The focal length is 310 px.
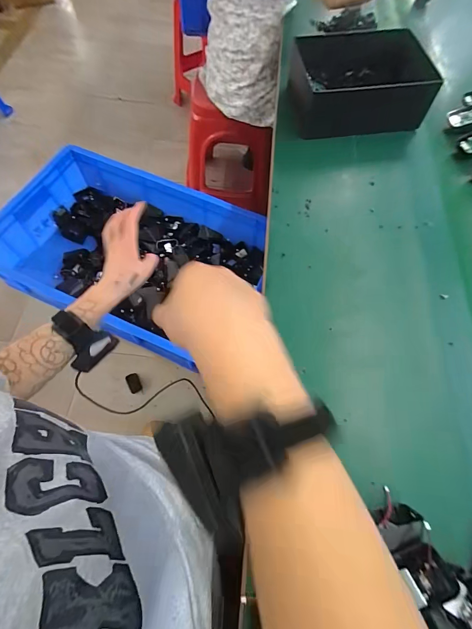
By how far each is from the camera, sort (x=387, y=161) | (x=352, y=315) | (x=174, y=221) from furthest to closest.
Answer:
(x=174, y=221) > (x=387, y=161) > (x=352, y=315)

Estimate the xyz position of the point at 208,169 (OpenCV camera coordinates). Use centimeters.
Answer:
(-14.6, -78.5, 165.6)

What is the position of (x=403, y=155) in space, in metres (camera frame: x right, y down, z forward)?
(0.330, -0.314, 0.606)

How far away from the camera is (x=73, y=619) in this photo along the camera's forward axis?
6.47 inches

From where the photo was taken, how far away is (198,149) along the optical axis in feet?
3.964

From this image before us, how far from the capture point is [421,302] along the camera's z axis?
45.2cm

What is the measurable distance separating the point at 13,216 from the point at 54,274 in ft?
0.539

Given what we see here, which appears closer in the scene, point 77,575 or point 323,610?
point 323,610

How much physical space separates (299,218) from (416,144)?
331 mm

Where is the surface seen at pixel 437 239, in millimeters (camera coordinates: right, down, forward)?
(333, -124, 507)

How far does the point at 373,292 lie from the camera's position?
1.522 ft

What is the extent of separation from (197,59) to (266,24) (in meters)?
1.090

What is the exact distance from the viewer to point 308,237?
19.68 inches

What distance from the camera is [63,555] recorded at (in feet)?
0.576

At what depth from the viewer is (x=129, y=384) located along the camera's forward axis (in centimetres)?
109.9

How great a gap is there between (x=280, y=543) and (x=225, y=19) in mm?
1145

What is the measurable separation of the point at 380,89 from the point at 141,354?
100.5 centimetres

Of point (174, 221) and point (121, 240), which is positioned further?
point (174, 221)

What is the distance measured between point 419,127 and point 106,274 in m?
0.668

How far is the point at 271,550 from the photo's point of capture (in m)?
0.132

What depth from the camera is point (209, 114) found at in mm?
1060

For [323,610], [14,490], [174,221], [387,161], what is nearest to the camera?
[323,610]

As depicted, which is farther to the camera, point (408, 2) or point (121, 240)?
point (408, 2)
